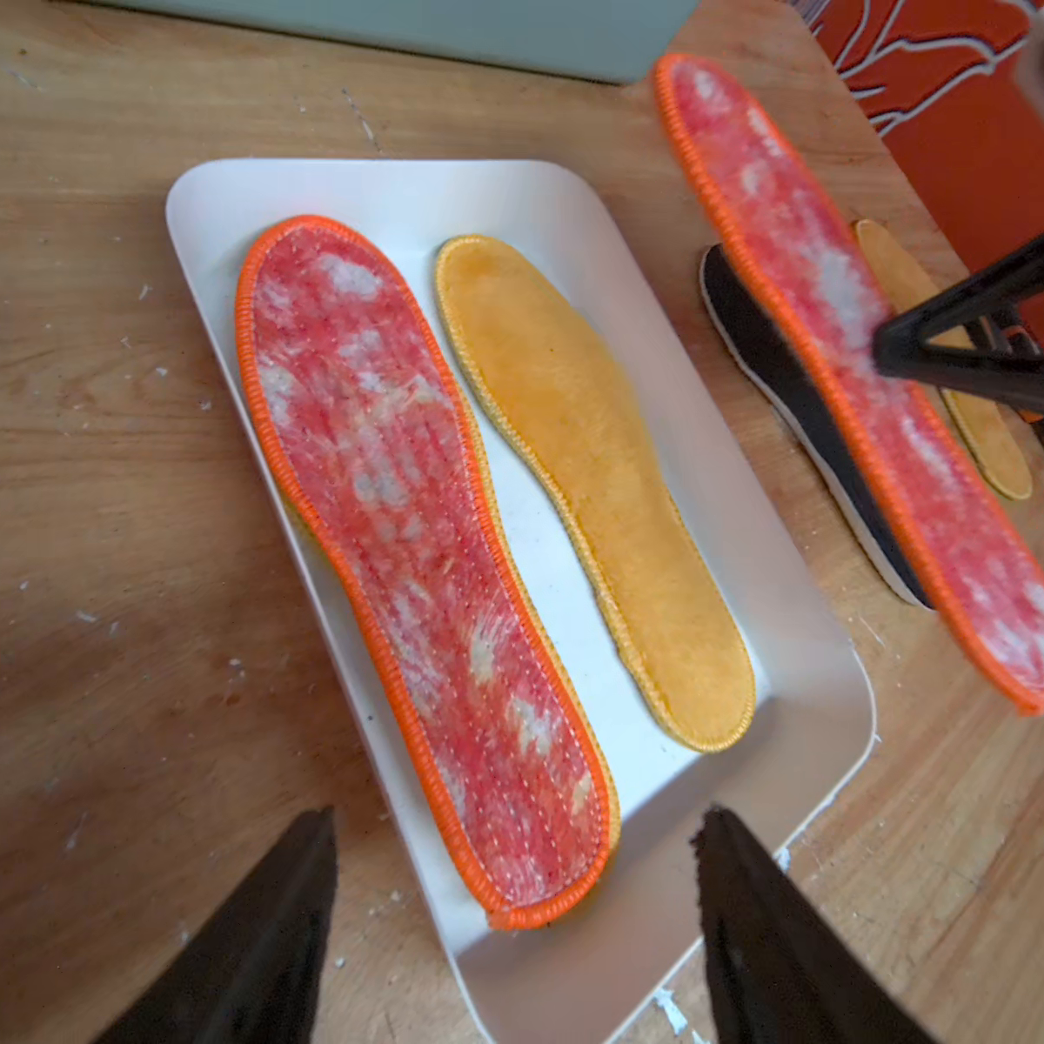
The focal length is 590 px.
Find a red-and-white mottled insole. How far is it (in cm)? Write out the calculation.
Pixel: (364, 425)
Opposite edges: (272, 229), (583, 894)
Size in the image = √((583 - 272)² + (894 - 229)²) = 734 px
Physical size ≈ 23.0 cm
Depth = focal length × physical size / size in the image = 590 × 23.0 / 734 = 18.5 cm
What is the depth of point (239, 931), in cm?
6.8
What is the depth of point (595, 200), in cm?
27.2
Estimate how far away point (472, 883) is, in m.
0.17
